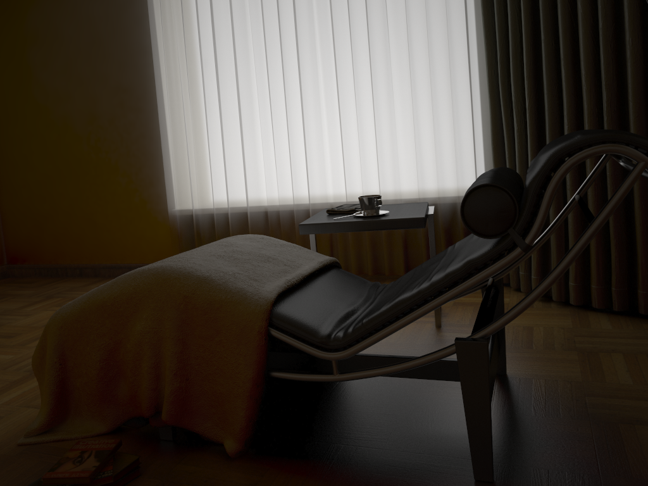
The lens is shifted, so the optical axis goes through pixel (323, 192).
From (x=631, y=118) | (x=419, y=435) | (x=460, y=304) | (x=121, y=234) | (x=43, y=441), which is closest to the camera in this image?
(x=419, y=435)

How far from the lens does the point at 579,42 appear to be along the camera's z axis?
2.36 metres

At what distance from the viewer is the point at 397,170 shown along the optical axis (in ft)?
10.4

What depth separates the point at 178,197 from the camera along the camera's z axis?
12.2ft

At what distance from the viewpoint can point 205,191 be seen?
3670mm

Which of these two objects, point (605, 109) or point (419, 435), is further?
point (605, 109)

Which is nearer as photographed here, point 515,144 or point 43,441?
point 43,441

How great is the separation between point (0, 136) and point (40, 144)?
420 millimetres

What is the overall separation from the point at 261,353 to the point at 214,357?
0.50 feet

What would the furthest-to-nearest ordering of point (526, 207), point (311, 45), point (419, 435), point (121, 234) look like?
point (121, 234), point (311, 45), point (419, 435), point (526, 207)

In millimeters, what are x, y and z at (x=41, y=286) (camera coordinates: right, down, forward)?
(-2029, 672, 4013)

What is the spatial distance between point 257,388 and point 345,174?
1942 millimetres

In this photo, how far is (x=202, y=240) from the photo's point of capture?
3.68m

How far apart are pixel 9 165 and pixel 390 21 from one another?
319cm

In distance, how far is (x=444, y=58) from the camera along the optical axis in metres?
3.06

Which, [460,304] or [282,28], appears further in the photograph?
[282,28]

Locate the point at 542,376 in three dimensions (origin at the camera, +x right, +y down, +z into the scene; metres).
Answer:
(0.72, 0.61, 1.85)

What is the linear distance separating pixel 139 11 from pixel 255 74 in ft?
3.41

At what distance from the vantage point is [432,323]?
2468 mm

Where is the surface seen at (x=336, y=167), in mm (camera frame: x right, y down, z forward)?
(77, -151, 3334)

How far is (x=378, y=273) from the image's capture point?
332 cm

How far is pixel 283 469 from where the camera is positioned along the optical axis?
4.72 feet

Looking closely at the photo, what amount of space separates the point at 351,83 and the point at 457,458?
227 centimetres
